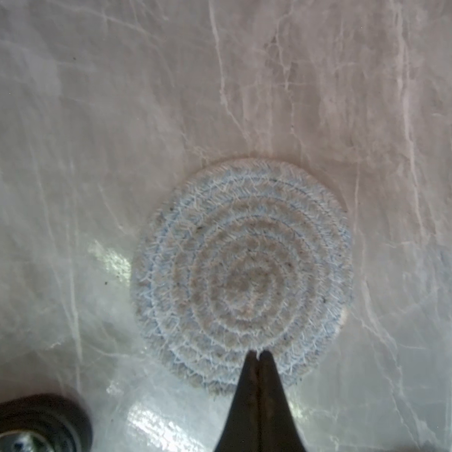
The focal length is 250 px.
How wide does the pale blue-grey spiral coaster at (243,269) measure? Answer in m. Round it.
0.10 m, roughly.
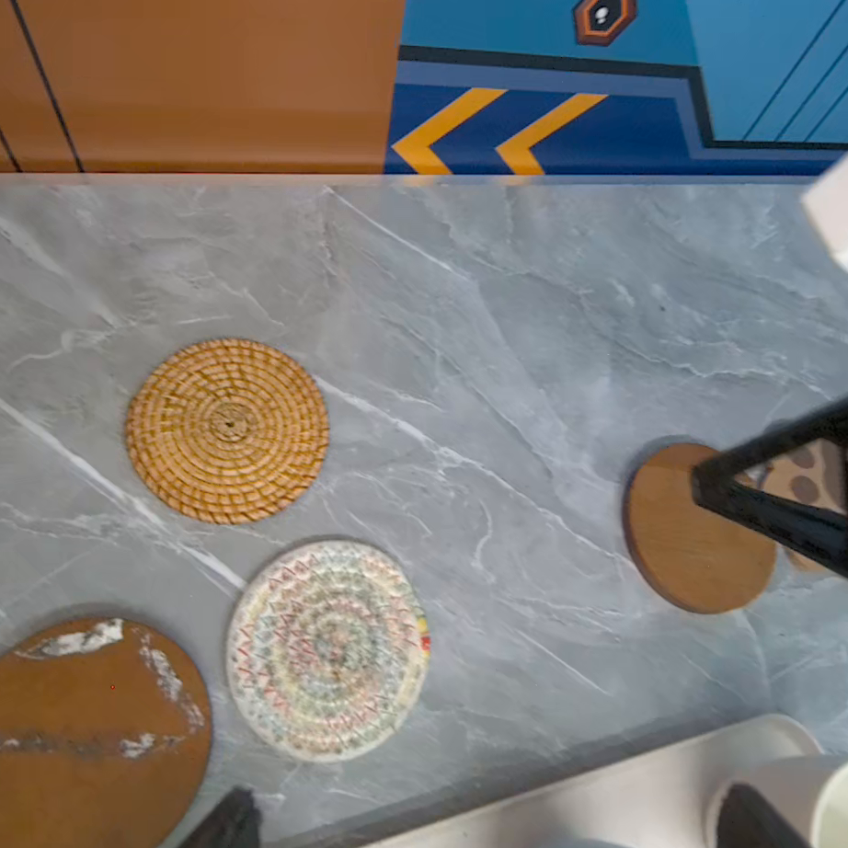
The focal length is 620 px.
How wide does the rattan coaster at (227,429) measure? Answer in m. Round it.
0.11 m, roughly.
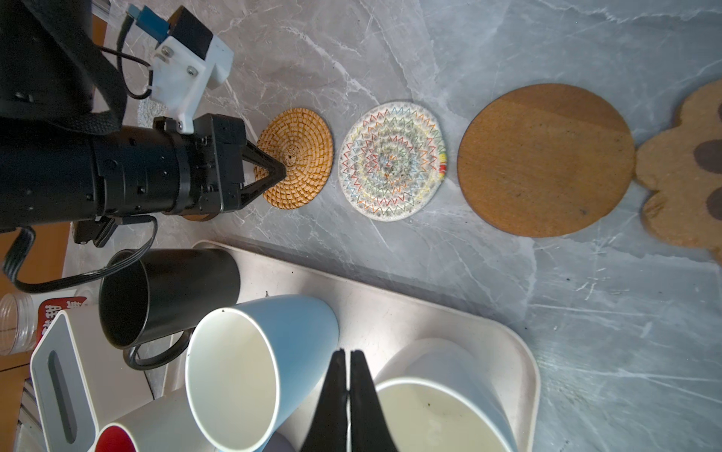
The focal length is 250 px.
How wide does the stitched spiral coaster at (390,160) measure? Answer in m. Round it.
0.10 m, roughly.
